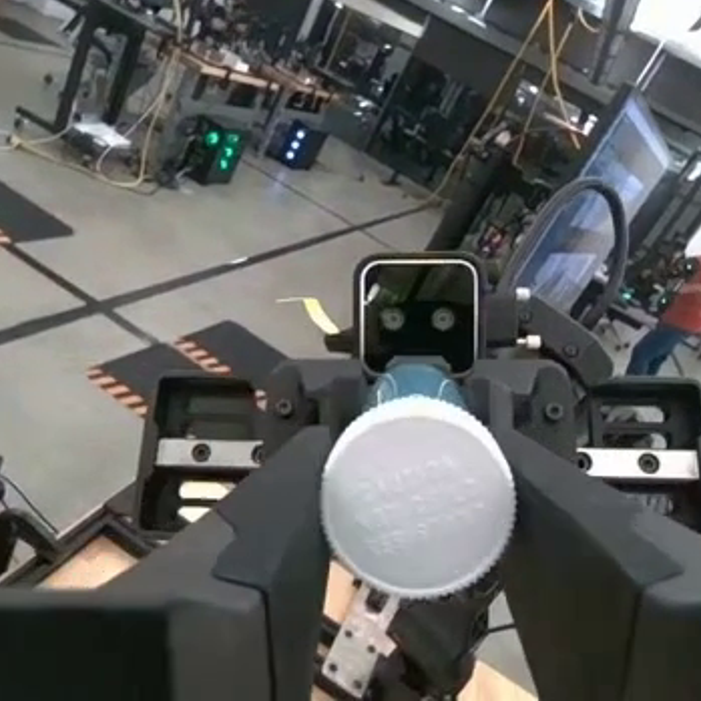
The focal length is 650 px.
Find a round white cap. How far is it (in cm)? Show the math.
Location: (418, 487)
Edges: (417, 396), (417, 597)
Span in the image = 597 - 396 = 201 px
Actual span ≈ 2.7 cm
Distance = focal length × actual span / span in the image = 650 × 2.7 / 201 = 8.7 cm
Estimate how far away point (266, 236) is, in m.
4.54
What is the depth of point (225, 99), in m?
4.94
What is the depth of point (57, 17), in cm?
570.1
